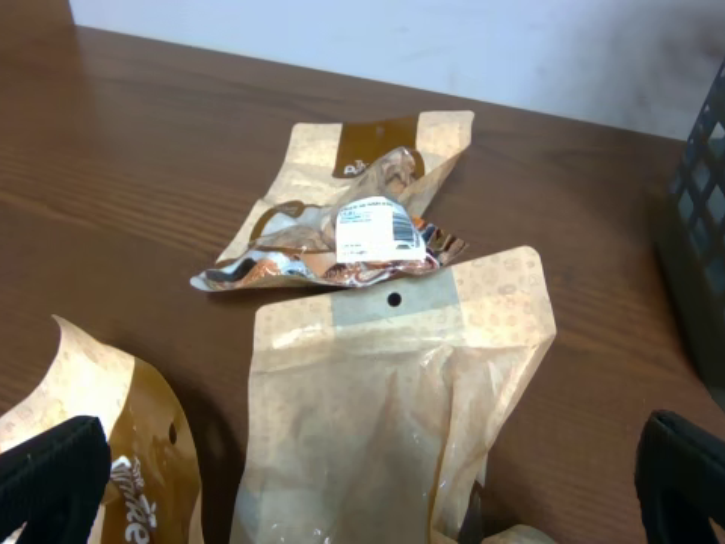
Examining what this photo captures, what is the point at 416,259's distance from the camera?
26.9 cm

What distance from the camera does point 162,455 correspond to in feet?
0.573

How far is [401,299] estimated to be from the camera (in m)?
0.263

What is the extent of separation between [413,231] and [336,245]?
44 millimetres

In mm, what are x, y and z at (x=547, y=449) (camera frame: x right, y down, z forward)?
(90, 87, 242)

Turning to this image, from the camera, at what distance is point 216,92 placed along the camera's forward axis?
509 mm

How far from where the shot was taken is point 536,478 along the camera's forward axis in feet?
0.758

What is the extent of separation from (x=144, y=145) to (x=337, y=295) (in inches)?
10.14

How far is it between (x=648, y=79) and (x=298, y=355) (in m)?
0.476

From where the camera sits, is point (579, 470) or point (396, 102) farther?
point (396, 102)

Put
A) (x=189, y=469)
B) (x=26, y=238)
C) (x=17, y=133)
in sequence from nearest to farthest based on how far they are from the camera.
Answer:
(x=189, y=469), (x=26, y=238), (x=17, y=133)

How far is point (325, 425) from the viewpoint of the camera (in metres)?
0.208

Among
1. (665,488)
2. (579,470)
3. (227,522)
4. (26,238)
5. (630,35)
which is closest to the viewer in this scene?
(665,488)

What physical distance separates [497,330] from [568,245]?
0.547ft

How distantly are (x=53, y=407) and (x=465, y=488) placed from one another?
0.176 m

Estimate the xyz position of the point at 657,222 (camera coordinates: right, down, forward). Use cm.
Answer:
(23.8, -4.0, 40.5)

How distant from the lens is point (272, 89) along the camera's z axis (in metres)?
0.526

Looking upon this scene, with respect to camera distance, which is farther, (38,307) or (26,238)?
(26,238)

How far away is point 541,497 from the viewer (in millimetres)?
224

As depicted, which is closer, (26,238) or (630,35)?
(26,238)

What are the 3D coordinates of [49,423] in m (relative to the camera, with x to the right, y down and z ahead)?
(-0.135, 0.065, 0.203)

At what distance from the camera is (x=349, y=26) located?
548 millimetres

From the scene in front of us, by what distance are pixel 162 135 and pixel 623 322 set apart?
1.299ft
